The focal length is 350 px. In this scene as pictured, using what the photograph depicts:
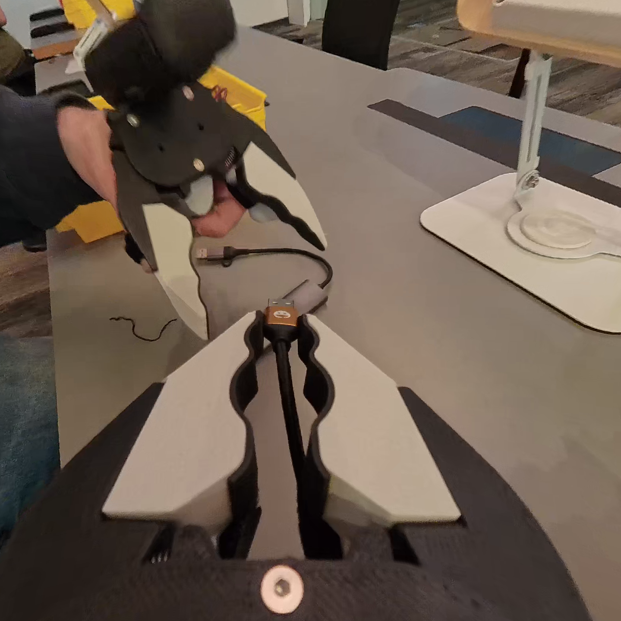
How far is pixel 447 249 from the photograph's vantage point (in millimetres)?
385

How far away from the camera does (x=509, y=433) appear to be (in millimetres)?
240

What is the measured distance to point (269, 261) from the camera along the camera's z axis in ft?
1.286

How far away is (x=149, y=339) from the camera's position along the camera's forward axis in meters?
0.316

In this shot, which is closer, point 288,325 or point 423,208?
point 288,325

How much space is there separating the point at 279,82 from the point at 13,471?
35.57 inches

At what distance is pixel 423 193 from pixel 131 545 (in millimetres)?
482

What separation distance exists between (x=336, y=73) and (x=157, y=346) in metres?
0.811

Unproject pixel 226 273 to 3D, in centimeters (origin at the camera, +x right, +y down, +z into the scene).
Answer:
(-9.4, -3.9, 38.3)

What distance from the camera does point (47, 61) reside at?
1377 millimetres

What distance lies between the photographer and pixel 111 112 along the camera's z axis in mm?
209

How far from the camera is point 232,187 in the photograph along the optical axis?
266 mm

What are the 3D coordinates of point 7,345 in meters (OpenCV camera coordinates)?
(-0.353, 0.040, 0.373)

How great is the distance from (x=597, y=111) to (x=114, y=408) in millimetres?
2916

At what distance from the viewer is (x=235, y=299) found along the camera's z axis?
351mm

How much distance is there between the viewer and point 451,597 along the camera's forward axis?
46 mm

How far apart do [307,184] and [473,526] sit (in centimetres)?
49.6

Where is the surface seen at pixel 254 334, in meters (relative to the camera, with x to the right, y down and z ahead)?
(-0.020, 0.009, 0.119)
